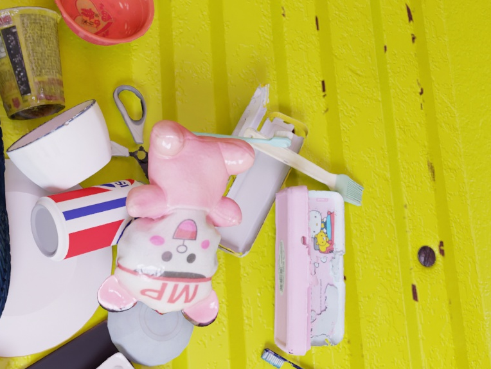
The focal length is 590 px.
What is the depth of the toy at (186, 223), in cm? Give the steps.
Opposite edges: (173, 120), (118, 312)
Actual span across the line of sight ≈ 21.5 cm
Span in the image = √((173 - 118)² + (312 - 120)²) = 200 px
Depth = focal length × actual span / span in the image = 590 × 21.5 / 200 = 63.4 cm
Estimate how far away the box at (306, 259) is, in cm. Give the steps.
Opposite edges: (303, 186), (302, 355)
Actual span across the line of sight ≈ 20.7 cm
Span in the image = √((303 - 302)² + (355 - 186)²) = 169 px
Depth = focal length × actual span / span in the image = 590 × 20.7 / 169 = 72.3 cm
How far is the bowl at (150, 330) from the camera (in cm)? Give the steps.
Opposite edges: (107, 329), (193, 329)
Actual span across the line of sight ≈ 10.0 cm
Span in the image = 193 - 107 = 86 px
Depth = focal length × actual span / span in the image = 590 × 10.0 / 86 = 68.6 cm
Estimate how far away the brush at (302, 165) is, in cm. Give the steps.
Opposite edges: (245, 129), (362, 198)
Actual span across the line of sight ≈ 17.5 cm
Span in the image = √((362 - 245)² + (198 - 129)²) = 136 px
Depth = focal length × actual span / span in the image = 590 × 17.5 / 136 = 75.9 cm
